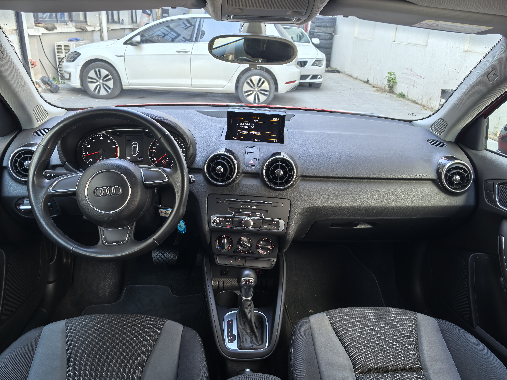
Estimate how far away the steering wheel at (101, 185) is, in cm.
96.4
